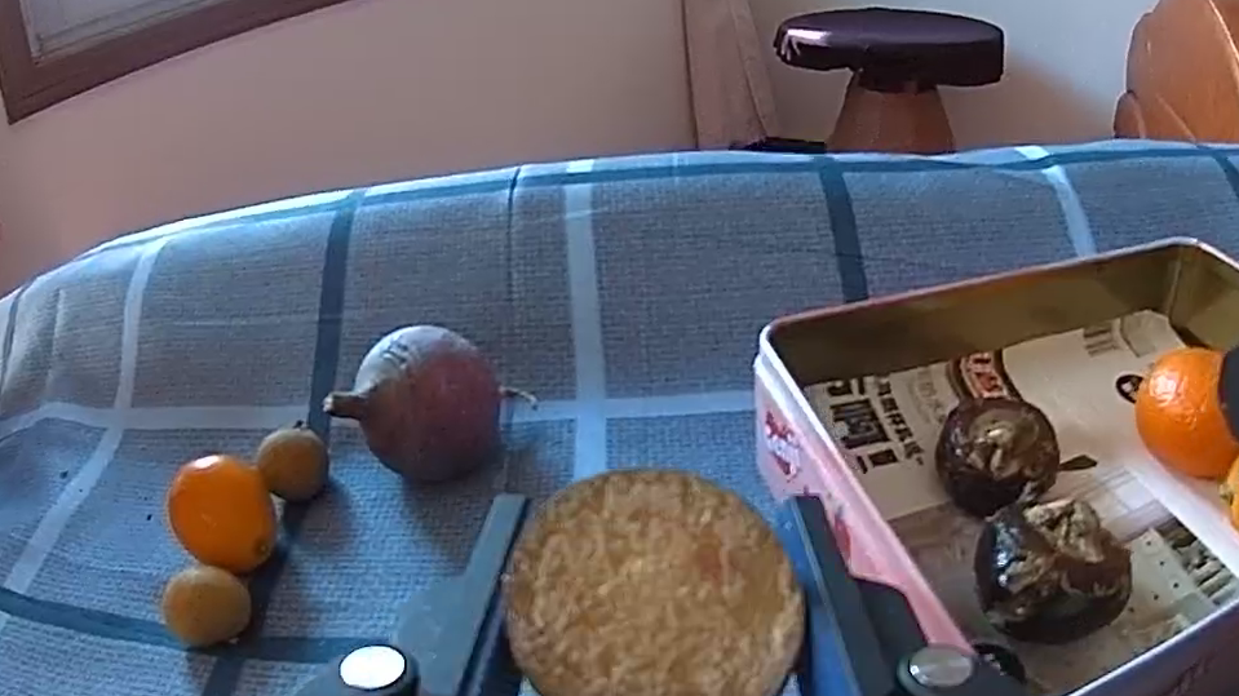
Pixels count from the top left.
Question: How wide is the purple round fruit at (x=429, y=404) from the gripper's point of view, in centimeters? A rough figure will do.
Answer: Something like 5 centimeters.

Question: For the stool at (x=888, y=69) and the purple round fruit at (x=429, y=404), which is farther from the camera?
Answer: The stool, it's more distant.

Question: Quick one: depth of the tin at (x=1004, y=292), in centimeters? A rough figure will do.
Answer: It's about 26 centimeters away.

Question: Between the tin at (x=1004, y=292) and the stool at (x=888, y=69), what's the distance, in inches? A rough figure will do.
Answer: Looks like 68 inches.

